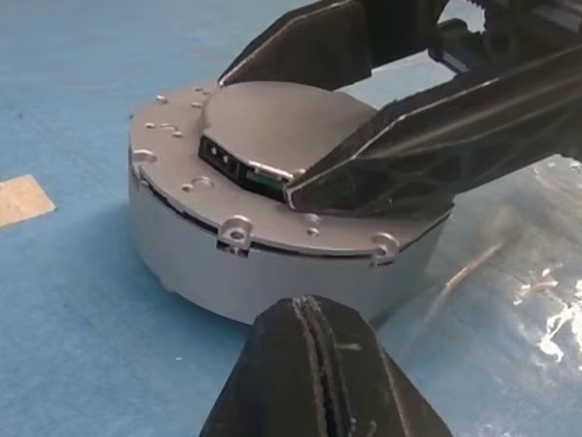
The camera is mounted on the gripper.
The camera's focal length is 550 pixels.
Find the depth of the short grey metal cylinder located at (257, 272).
Approximately 128 millimeters.
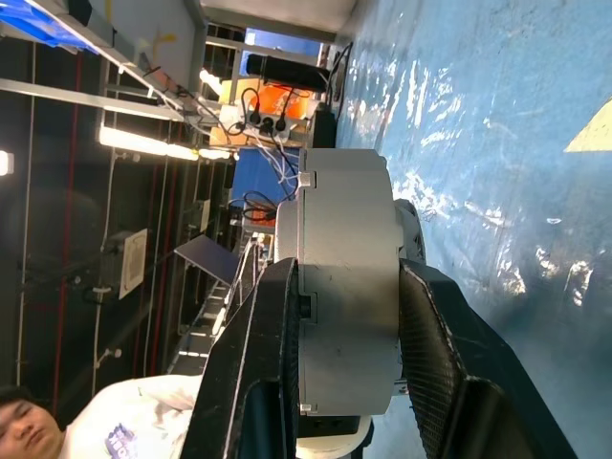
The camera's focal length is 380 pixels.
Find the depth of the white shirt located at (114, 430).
Approximately 979 millimeters.
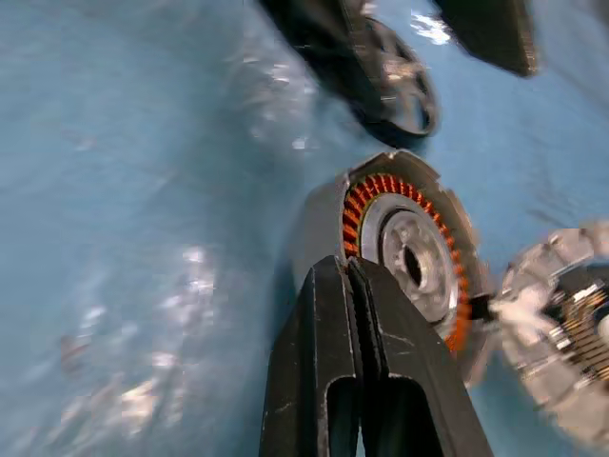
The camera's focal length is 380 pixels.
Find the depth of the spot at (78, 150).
Approximately 157 millimeters.
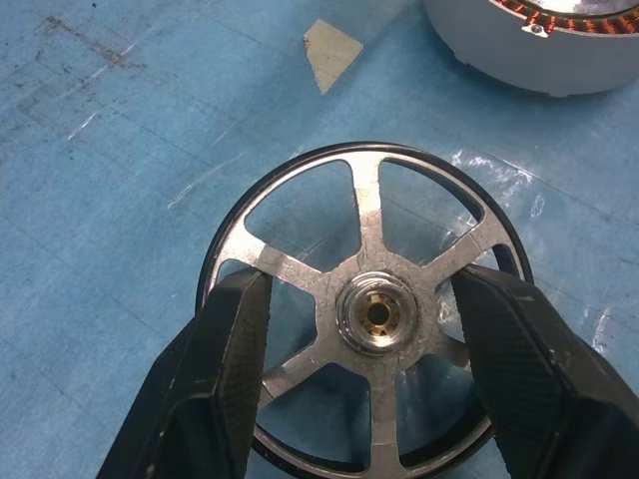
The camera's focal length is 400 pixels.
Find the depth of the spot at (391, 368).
Approximately 93 millimeters.
